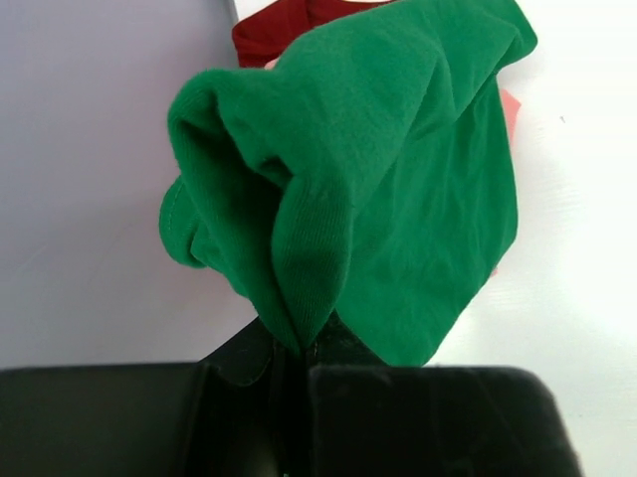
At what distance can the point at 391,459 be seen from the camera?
0.029 m

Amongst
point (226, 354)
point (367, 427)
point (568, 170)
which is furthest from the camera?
point (568, 170)

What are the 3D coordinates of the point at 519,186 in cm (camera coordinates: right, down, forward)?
(18.5, -5.4, 36.1)

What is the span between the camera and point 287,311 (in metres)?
0.090

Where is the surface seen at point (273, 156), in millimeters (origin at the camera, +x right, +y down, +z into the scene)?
(-11, -20, 87)

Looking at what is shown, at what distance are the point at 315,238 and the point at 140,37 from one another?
303 millimetres

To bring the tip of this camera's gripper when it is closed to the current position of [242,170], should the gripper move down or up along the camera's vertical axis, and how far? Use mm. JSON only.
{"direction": "up", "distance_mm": 33}

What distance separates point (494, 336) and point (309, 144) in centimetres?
37.8

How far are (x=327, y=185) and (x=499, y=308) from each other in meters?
0.360

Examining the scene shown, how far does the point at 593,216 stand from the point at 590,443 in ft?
0.773

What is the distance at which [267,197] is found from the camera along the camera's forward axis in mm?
91

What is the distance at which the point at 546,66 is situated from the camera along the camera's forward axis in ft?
1.098

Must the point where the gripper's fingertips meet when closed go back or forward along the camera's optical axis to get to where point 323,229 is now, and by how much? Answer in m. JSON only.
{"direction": "back", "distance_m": 0.062}

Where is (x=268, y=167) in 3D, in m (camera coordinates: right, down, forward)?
(-0.012, -0.017, 0.089)

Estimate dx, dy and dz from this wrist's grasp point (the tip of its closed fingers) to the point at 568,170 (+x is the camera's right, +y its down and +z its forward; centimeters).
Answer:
(22.9, -8.3, 19.8)

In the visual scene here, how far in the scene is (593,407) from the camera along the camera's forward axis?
1.265 feet

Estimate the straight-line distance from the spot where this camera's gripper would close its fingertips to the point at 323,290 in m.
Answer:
0.059

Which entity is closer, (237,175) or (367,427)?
(367,427)

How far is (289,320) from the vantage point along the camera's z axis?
0.090 meters

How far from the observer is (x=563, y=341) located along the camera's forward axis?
380mm

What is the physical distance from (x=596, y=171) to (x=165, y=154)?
1.217 ft

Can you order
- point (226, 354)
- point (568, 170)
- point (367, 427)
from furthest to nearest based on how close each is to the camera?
point (568, 170), point (226, 354), point (367, 427)

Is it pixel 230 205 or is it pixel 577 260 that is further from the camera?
pixel 577 260

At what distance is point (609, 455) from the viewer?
39.1 cm

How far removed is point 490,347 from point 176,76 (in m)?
0.398

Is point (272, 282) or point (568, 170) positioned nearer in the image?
point (272, 282)

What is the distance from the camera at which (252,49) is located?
1.236 feet
